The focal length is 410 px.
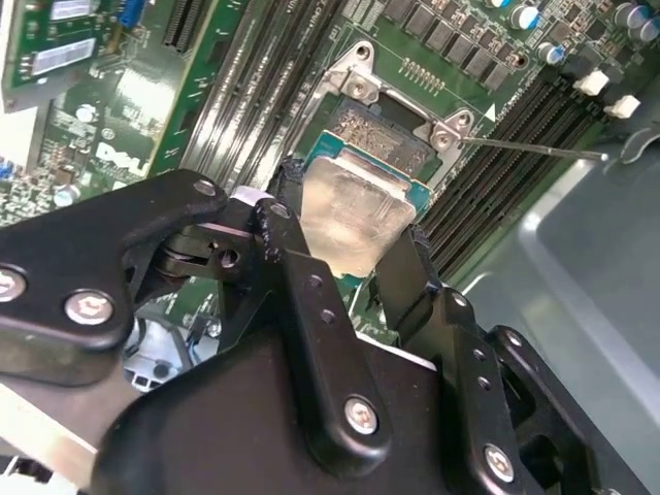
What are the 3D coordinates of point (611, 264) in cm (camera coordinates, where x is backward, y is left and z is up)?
(-16.8, -11.8, -0.8)

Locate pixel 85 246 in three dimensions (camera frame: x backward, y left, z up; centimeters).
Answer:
(-6.8, 4.1, 0.0)

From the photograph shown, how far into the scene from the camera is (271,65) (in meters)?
0.171

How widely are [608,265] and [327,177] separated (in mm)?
126

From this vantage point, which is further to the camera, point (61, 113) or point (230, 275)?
point (61, 113)

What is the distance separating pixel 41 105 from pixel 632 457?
25.9 cm

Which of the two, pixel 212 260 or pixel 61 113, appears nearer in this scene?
pixel 212 260

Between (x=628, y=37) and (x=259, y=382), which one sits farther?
(x=628, y=37)

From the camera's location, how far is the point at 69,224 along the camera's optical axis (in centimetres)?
7.1

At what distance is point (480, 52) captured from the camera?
16.9cm

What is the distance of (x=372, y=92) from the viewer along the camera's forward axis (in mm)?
176

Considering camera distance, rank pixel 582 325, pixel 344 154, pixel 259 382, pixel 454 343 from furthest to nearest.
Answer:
1. pixel 582 325
2. pixel 344 154
3. pixel 454 343
4. pixel 259 382

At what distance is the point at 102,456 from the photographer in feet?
0.165

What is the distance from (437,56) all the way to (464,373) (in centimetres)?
13.9

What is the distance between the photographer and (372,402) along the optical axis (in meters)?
0.065

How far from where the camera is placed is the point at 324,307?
81 mm

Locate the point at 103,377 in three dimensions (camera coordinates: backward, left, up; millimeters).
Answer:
(-60, 33, -20)

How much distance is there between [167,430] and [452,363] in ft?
0.199

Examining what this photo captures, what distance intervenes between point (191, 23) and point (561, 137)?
171 mm

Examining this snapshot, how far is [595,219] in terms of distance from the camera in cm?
18.4

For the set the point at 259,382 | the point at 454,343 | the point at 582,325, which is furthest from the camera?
the point at 582,325

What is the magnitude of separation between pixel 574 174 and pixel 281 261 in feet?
0.590

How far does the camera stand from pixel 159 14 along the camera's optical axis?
16.1cm
